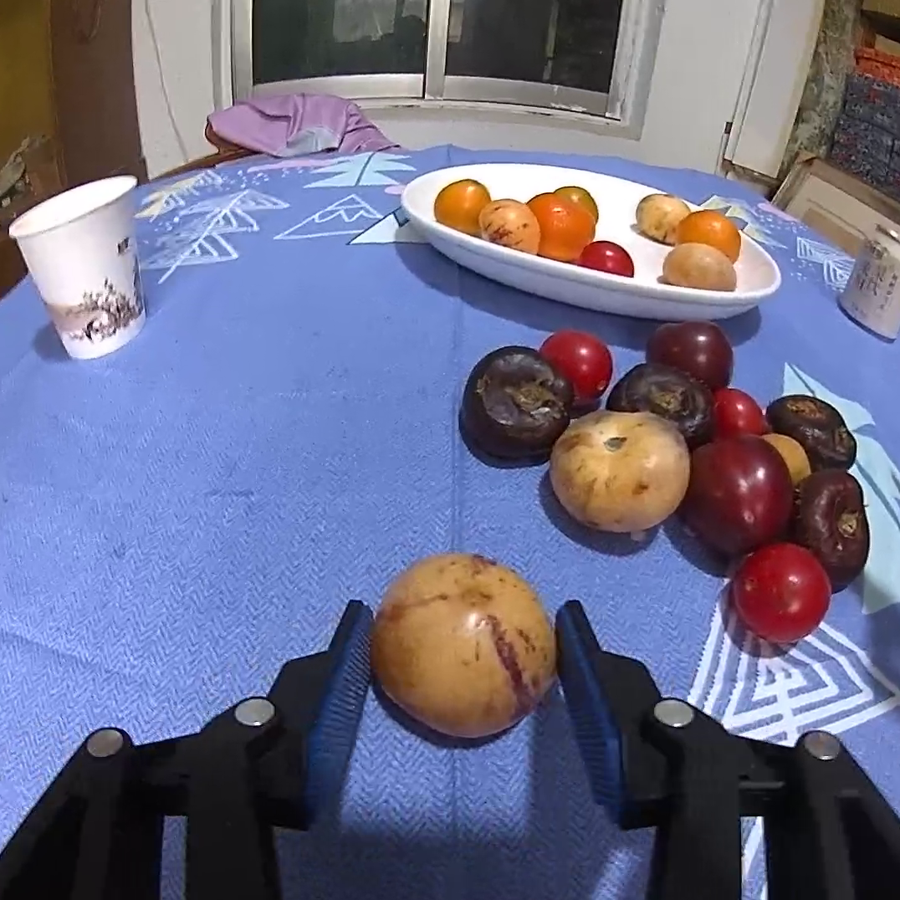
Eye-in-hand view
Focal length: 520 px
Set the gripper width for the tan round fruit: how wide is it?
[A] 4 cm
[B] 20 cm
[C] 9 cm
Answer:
A
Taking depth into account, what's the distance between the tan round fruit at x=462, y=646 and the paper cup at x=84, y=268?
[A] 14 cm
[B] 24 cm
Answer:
B
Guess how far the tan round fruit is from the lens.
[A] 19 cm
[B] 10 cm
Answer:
B
